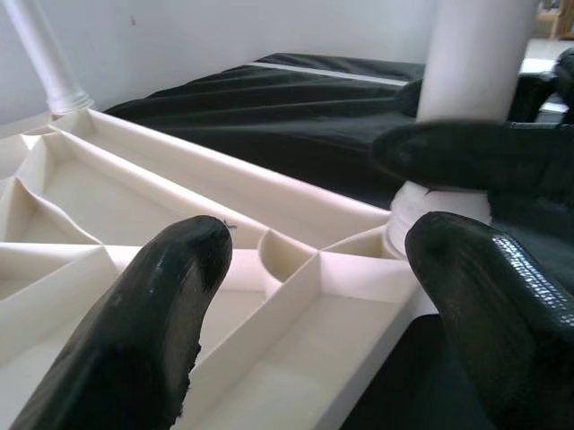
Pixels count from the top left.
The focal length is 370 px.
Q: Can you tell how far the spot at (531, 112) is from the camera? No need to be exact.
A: Approx. 0.16m.
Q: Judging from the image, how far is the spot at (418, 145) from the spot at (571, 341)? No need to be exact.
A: Approx. 0.10m.
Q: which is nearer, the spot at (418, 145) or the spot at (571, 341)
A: The spot at (571, 341).
